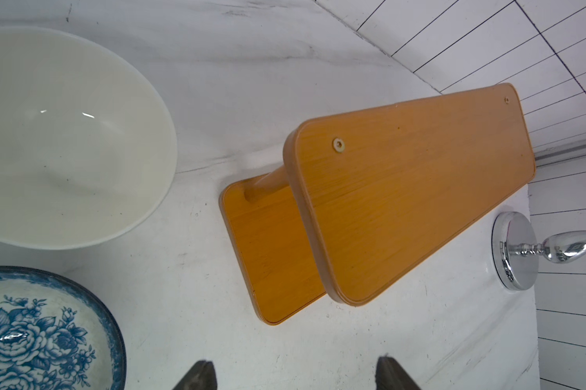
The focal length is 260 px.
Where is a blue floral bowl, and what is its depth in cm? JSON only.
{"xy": [0, 362], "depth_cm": 16.3}
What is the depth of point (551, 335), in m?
0.586
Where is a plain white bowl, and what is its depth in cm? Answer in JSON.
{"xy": [33, 137], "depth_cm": 18.6}
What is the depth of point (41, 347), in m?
0.173
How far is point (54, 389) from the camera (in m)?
0.172
